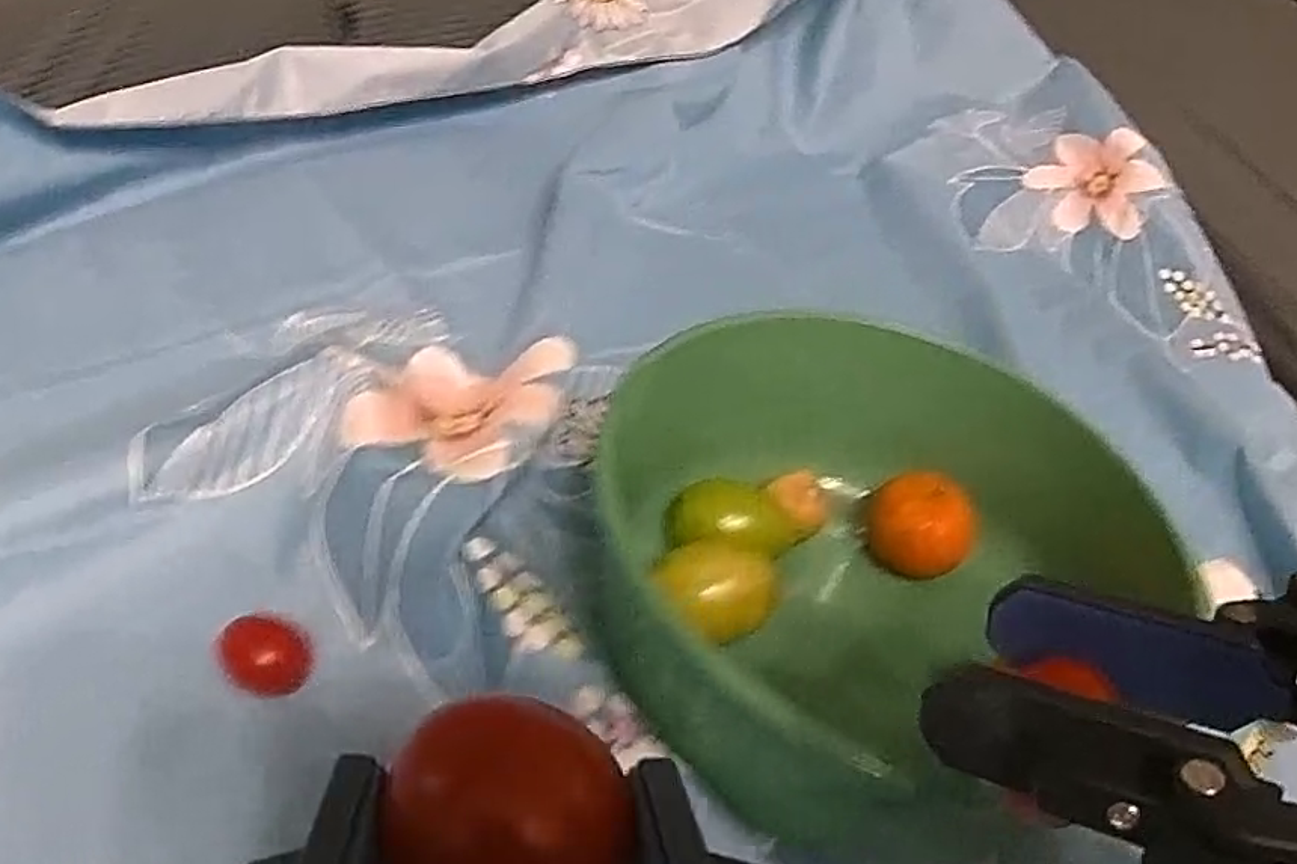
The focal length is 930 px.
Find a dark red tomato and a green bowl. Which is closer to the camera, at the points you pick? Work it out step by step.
Dark red tomato: at (501, 808), depth ≈ 10.2 cm
Green bowl: at (795, 721), depth ≈ 20.1 cm
Compare the depths: 10.2 < 20.1
Answer: dark red tomato
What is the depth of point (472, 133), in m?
0.567
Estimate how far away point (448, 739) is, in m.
0.109
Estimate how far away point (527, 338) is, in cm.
39.6
